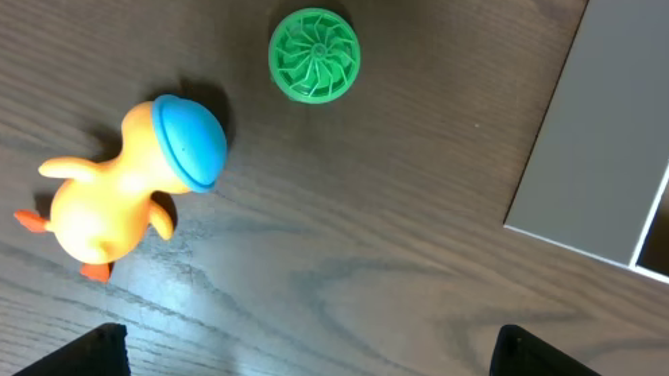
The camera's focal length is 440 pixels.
Pick the one closer to the gripper's fingertips: the little green ridged wheel or the blue cap at pixel (188, 130)?
The blue cap
The orange duck toy stays put; if you carried the little green ridged wheel there, would you move it right or left across the image?
Left
in the picture, is the little green ridged wheel down or up relative to the orange duck toy?
Up
